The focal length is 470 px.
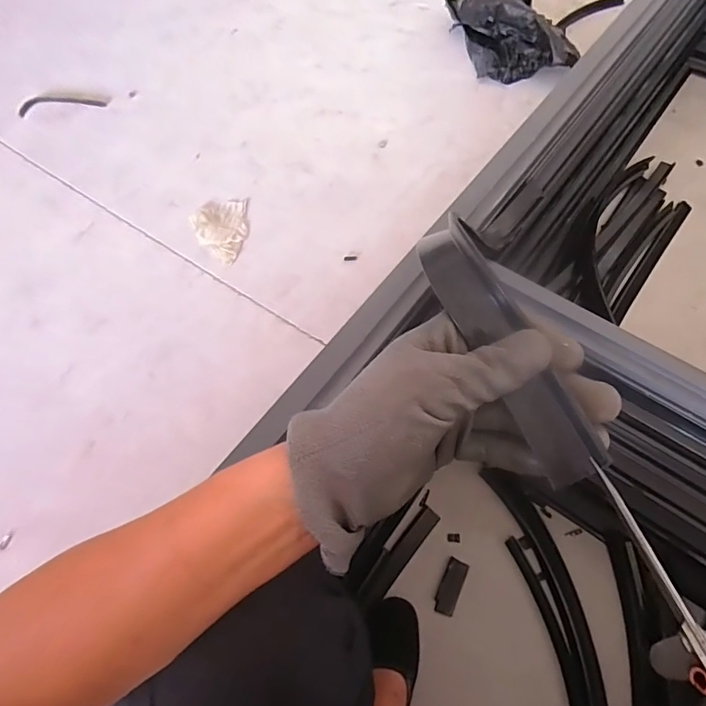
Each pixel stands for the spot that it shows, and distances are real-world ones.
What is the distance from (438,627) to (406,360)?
0.583 meters

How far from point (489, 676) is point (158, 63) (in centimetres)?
158.2

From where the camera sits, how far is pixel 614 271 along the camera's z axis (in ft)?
2.786

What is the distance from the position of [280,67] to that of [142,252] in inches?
25.11

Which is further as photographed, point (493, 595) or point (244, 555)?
point (493, 595)

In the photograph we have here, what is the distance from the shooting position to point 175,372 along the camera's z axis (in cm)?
90.6

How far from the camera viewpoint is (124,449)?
2.886 ft

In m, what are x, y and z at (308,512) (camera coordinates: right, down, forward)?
(-0.017, 0.068, 0.204)

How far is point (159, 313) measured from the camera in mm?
948

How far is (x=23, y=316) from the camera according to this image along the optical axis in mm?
966

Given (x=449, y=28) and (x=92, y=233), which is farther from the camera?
(x=449, y=28)

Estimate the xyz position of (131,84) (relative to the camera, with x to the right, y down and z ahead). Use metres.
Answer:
(-0.579, -0.722, 1.336)

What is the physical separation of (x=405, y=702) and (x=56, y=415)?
735mm

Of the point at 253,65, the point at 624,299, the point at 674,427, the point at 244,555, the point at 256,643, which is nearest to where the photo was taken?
the point at 244,555

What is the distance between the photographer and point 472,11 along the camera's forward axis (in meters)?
1.186

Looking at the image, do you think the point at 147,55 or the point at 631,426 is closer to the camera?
the point at 631,426

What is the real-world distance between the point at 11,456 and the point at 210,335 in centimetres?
37.5

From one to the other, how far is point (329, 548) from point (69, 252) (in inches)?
40.54

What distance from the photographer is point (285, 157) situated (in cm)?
111.7

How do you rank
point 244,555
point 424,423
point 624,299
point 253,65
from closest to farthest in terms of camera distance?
point 424,423
point 244,555
point 624,299
point 253,65

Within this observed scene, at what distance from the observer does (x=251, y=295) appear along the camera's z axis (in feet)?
3.116

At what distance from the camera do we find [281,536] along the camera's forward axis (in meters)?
0.224

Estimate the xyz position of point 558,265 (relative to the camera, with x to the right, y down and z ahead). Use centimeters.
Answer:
(40.8, -17.1, 87.2)
